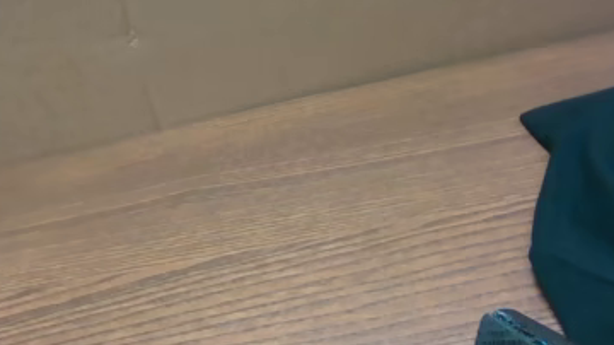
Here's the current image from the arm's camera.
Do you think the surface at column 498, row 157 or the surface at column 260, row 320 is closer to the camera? the surface at column 260, row 320
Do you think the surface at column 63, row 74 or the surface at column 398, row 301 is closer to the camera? the surface at column 398, row 301
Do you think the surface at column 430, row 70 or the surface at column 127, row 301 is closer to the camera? the surface at column 127, row 301
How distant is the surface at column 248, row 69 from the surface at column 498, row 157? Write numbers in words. twenty-eight centimetres
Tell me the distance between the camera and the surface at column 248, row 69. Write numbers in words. sixty-one centimetres
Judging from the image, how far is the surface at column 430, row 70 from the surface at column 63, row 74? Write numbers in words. forty-one centimetres
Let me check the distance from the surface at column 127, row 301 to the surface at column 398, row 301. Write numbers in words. nineteen centimetres
